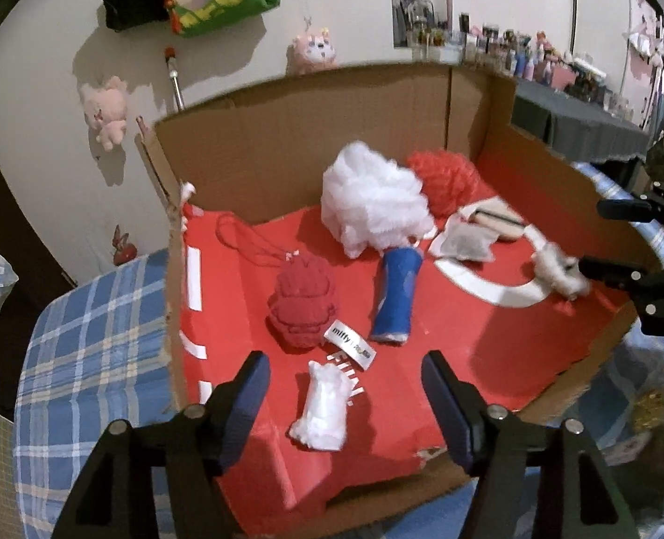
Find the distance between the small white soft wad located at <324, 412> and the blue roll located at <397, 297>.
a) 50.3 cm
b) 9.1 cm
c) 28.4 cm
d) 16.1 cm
b) 9.1 cm
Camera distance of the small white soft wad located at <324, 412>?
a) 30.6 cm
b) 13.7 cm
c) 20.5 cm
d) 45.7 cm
b) 13.7 cm
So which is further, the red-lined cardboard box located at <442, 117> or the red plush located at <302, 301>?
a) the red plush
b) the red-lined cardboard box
b) the red-lined cardboard box
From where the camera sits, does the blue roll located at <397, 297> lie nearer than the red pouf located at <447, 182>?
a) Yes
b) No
a) Yes
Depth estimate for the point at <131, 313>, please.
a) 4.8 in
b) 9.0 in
b) 9.0 in
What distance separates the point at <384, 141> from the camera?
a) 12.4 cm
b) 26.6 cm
b) 26.6 cm
